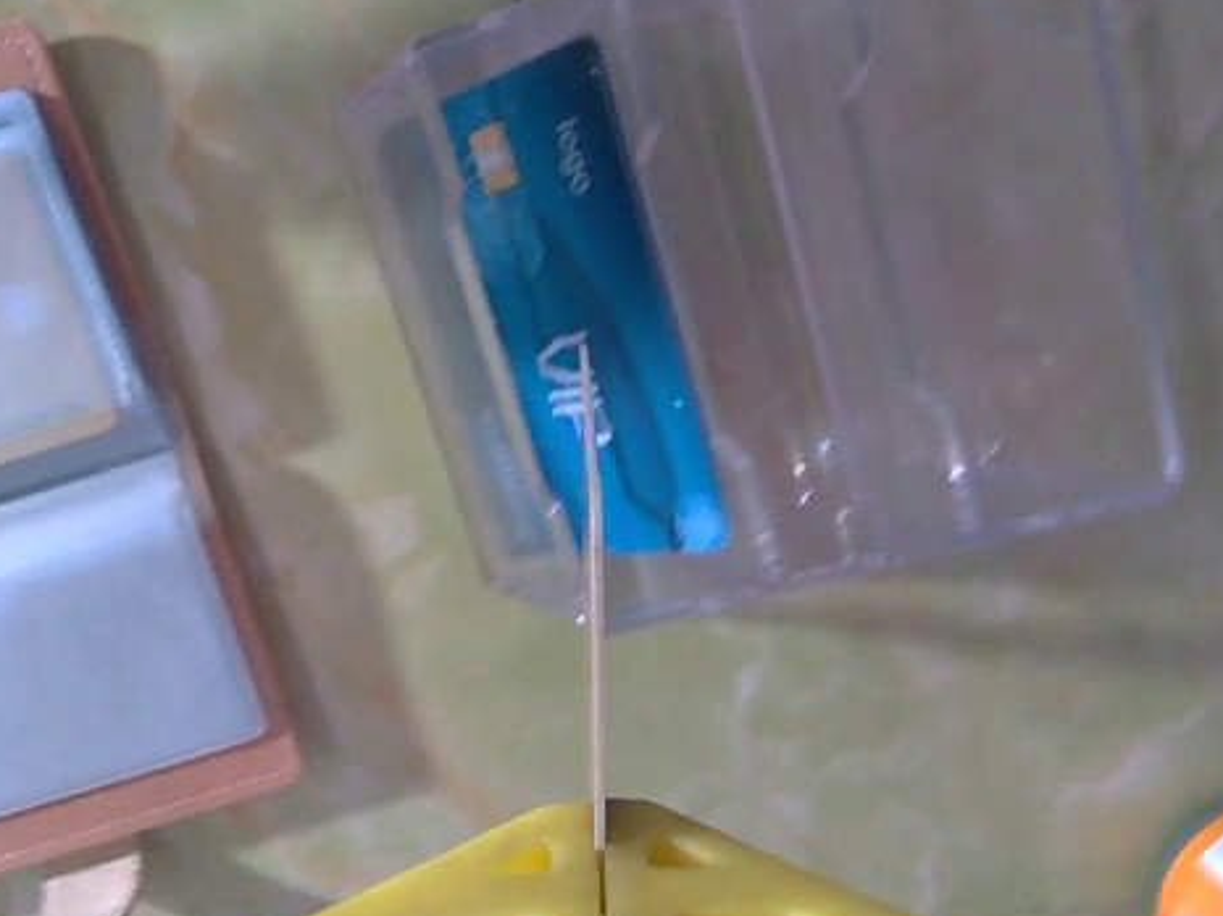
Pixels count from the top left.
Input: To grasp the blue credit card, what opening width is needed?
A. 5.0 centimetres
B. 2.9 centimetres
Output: B.
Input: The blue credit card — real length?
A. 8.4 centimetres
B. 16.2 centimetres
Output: A.
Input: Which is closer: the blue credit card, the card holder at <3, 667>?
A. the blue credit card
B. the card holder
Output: A.
